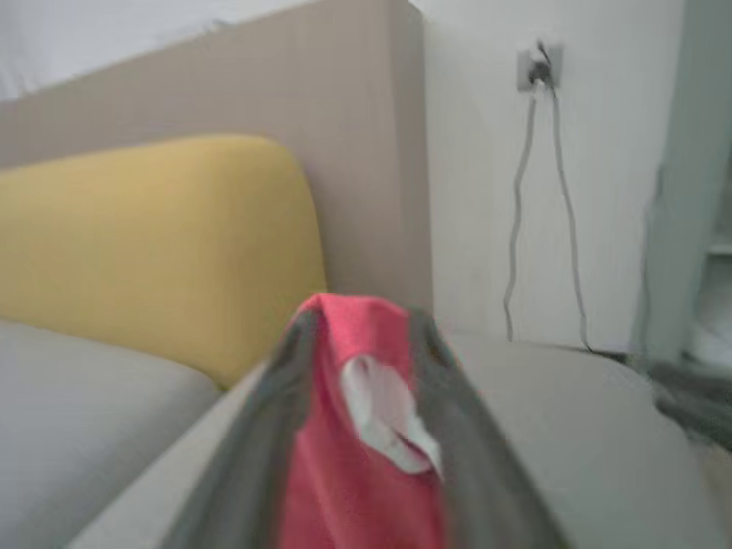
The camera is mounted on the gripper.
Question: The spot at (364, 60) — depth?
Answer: Around 700 mm.

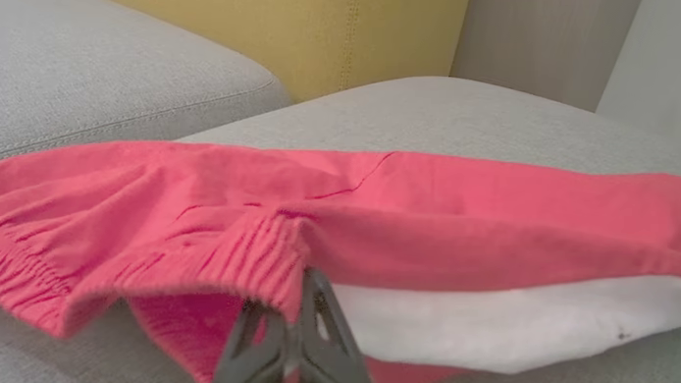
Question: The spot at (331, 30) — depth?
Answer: Around 667 mm.

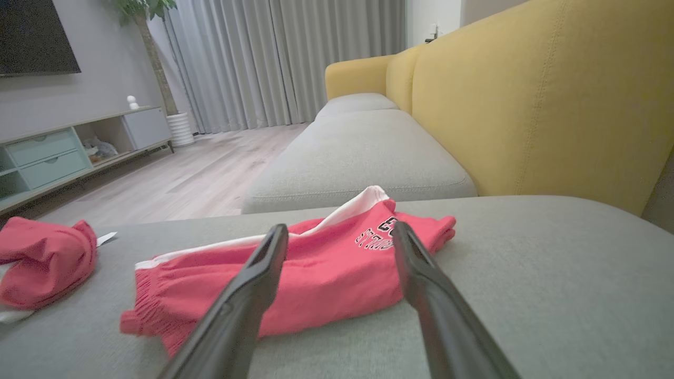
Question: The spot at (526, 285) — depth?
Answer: Around 236 mm.

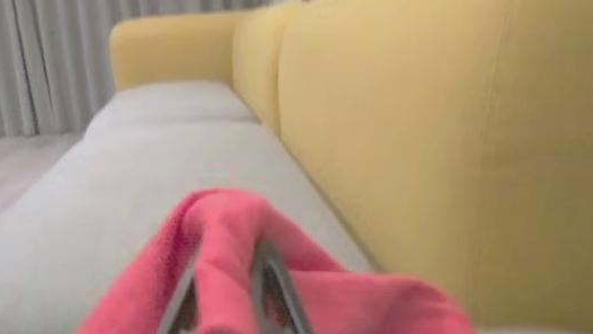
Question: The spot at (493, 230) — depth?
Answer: Around 572 mm.

